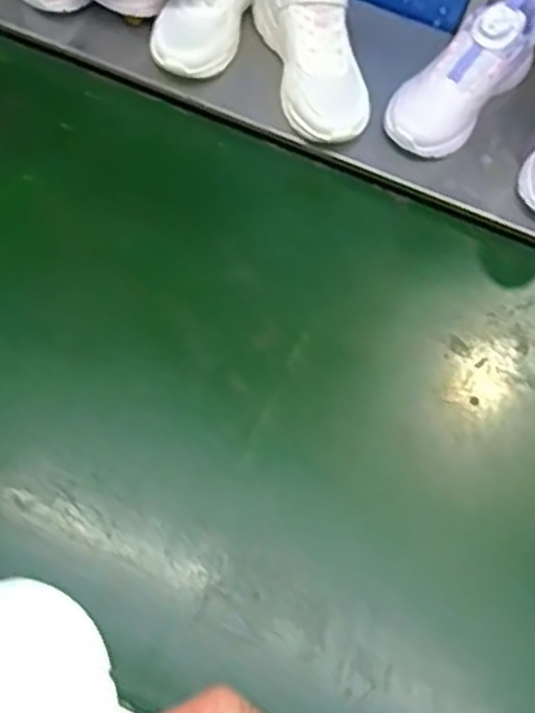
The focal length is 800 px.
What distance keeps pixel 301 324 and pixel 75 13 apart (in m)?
0.484

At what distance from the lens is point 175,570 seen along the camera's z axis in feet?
2.198

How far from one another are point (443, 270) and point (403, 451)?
20.0 cm

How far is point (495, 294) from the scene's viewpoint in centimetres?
84.5

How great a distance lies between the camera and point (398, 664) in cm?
66.9

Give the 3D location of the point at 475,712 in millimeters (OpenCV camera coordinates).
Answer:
(164, 281, 655)

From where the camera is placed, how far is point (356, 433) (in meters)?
0.762

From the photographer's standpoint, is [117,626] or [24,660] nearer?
[24,660]

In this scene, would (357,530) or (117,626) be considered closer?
(117,626)

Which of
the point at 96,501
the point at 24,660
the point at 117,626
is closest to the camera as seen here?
the point at 24,660

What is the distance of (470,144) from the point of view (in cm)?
88.9

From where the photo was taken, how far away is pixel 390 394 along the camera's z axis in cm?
78.1

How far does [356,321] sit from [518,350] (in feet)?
0.562

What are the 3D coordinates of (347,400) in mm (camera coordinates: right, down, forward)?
(76, 42, 770)

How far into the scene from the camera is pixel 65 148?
84.7 centimetres

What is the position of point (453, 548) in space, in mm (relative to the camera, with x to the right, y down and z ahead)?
(164, 170, 726)

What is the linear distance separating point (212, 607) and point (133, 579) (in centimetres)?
6.9

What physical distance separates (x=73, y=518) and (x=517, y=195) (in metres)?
0.572

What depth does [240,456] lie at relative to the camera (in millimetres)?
724

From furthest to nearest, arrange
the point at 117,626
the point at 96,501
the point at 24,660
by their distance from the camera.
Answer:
the point at 96,501 → the point at 117,626 → the point at 24,660

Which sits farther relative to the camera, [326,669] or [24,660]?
[326,669]

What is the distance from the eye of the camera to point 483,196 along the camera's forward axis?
87.7cm

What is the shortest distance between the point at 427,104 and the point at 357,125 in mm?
80
